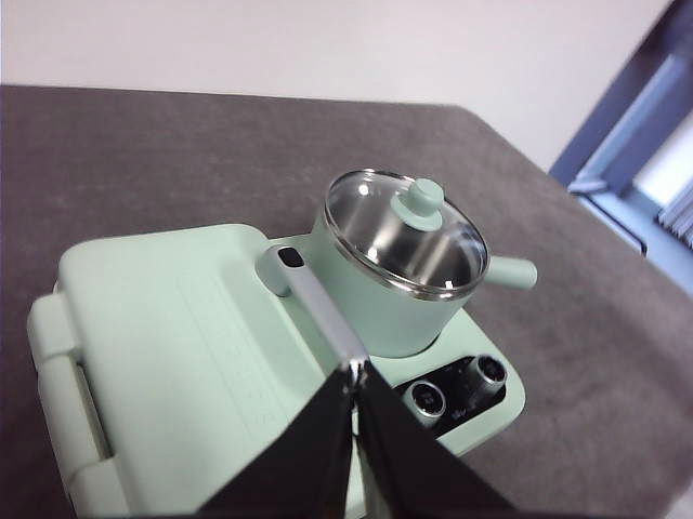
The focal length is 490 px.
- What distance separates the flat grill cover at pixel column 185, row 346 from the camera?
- About 332 millimeters.
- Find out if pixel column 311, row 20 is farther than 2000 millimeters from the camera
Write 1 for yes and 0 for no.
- 0
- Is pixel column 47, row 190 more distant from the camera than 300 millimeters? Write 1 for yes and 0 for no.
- 1
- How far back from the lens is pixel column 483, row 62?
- About 1088 millimeters.
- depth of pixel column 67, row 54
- About 618 millimeters.
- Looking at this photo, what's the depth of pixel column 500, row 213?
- About 830 millimeters.
